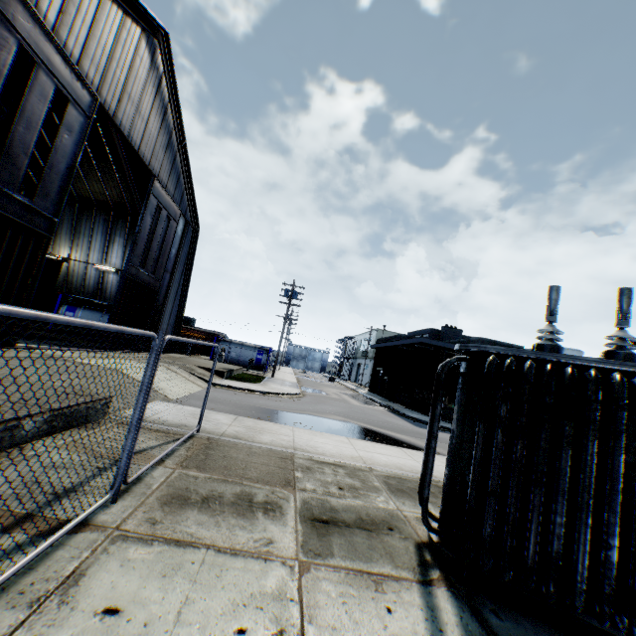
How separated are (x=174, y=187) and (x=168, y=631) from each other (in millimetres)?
24126

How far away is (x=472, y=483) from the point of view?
3.80m

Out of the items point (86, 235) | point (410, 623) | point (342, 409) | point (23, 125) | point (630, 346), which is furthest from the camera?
point (86, 235)

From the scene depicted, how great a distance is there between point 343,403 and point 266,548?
1942 cm

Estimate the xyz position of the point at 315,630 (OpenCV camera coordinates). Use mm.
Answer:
(-21, 2682, 2729)

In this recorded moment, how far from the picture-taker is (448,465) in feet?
15.6

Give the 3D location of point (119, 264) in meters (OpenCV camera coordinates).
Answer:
(-16.97, -4.55, 27.22)

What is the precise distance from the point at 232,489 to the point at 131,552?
6.46 feet

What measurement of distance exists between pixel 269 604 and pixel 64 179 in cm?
1556

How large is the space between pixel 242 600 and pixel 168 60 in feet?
77.6

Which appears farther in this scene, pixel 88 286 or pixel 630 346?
pixel 88 286

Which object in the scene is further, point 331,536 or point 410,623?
point 331,536

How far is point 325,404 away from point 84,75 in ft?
63.4

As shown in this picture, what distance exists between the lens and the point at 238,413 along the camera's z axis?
1189 cm

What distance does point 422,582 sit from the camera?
3701 millimetres

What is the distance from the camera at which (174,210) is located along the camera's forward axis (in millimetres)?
22203

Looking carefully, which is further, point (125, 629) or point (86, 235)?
point (86, 235)

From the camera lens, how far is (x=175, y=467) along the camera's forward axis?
17.9 ft

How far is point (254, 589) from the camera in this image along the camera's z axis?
305 centimetres

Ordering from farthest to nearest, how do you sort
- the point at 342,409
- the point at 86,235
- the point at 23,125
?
the point at 86,235 > the point at 342,409 > the point at 23,125

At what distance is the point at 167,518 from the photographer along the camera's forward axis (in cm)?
392

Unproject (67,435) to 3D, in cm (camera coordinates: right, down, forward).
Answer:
(-462, 217, 585)

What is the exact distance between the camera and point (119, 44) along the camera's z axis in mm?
13930
